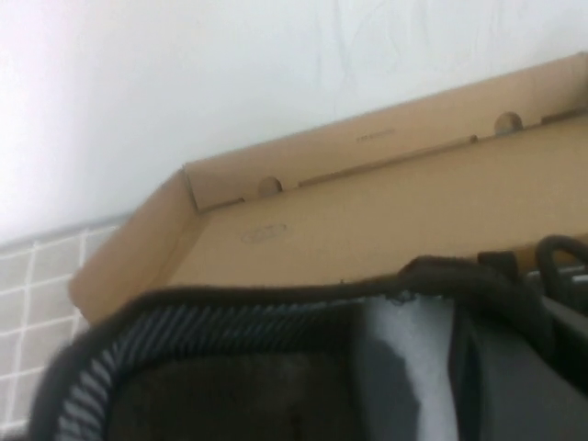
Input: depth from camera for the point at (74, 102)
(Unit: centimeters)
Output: 41.3
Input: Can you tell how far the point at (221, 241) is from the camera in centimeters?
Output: 34.8
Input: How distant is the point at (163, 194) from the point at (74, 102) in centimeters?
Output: 10.2
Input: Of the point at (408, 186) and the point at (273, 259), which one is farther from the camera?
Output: point at (408, 186)
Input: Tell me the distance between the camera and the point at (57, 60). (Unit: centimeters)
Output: 38.8
